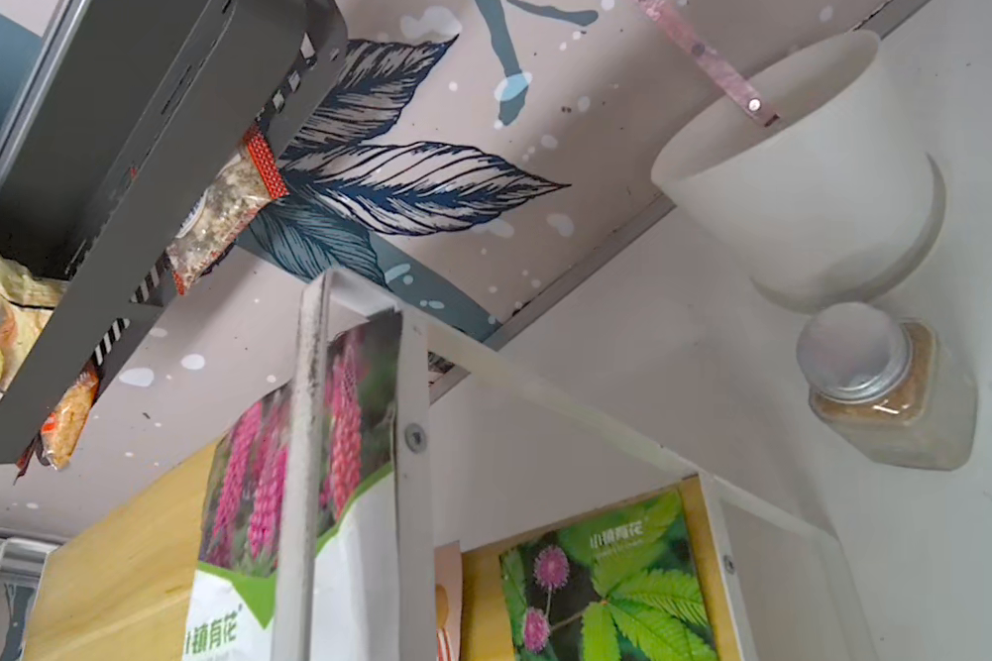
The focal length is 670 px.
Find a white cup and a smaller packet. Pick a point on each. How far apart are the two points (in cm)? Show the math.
White cup: at (819, 196), depth ≈ 33.0 cm
Smaller packet: at (244, 187), depth ≈ 33.4 cm
Gap across the image ≈ 28.5 cm
Depth gap = 33.4 − 33.0 = 0.4 cm
Distance = √(gap across the image² + depth gap²) = √(28.5² + 0.4²) = 28.5 cm
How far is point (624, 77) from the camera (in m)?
0.528
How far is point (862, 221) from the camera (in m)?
0.352
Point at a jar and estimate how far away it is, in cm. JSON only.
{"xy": [891, 390], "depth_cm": 29.8}
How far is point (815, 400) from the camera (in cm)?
33.2
